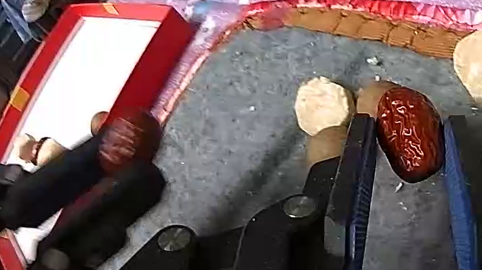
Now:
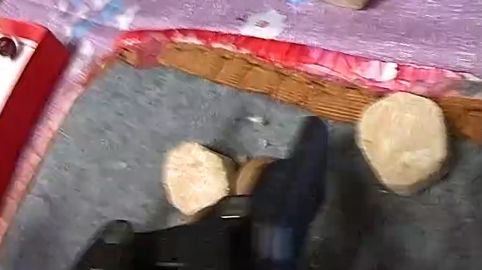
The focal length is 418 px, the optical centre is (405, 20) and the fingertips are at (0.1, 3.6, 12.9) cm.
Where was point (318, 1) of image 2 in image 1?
out of view
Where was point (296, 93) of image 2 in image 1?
[404, 38]
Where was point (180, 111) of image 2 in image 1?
[304, 60]
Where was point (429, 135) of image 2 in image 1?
out of view
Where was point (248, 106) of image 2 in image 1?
[364, 51]
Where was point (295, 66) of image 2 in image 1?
[403, 18]
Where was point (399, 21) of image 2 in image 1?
out of view
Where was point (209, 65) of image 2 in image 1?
[329, 22]
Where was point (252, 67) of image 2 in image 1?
[366, 21]
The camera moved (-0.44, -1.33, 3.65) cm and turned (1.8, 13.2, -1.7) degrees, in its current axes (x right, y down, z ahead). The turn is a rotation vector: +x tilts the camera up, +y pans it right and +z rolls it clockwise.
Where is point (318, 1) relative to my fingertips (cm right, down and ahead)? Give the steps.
Same point in image 1: out of view, so can't triangulate
Depth ≈ 19.1 cm
Right of the camera = (x - centre x) · depth / focal length = (318 - 405) · 19.1 / 418 = -4.0 cm
Down from the camera = (y - centre y) · depth / focal length = (1 - 20) · 19.1 / 418 = -0.9 cm
Offset = (right, down, depth) - fingertips = (-4.0, -0.9, 19.1) - (0.1, 3.6, 12.9) = (-4.1, -4.5, 6.2) cm
If I closed now, would that point be between the fingertips? no
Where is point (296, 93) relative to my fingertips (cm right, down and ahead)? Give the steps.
Same point in image 1: (404, 38)
Lens distortion: small
Corrected for the turn = (404, 38) rotated by (-1.8, -13.2, 1.7) degrees = (305, 50)
Shift in y = 50 - 93 = -43 px
Pixels from centre = 50 - 20 = 30 px
Depth = (focal length · move down - pixels from centre · move ahead) / shift = (418 · (-1.33) - 30 · 3.65) / (-43) = (-555.94 - 109.5) / (-43) = -665.44 / (-43) = 15.5 cm
Right of the camera ≈ -4.2 cm
Down from the camera ≈ 2.8 cm
Offset = (right, down, depth) - fingertips = (-4.2, 2.8, 15.5) - (0.1, 3.6, 12.9) = (-4.3, -0.8, 2.6) cm
If I closed now, would that point be between the fingertips? no
